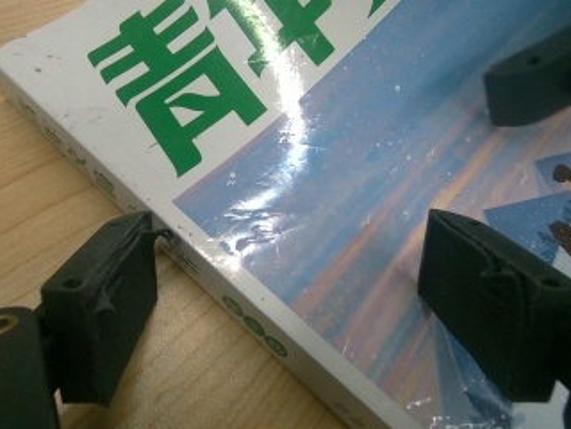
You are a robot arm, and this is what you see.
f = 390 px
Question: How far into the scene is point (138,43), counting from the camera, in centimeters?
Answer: The depth is 12.1 centimeters.

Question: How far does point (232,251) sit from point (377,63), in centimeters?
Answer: roughly 8.7 centimeters

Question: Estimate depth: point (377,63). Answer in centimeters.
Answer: Approximately 13.8 centimeters.

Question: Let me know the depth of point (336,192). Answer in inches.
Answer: It's roughly 4.5 inches from the lens.

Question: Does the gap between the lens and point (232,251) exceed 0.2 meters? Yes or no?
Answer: No.

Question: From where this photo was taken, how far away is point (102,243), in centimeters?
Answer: About 7.0 centimeters from the camera.

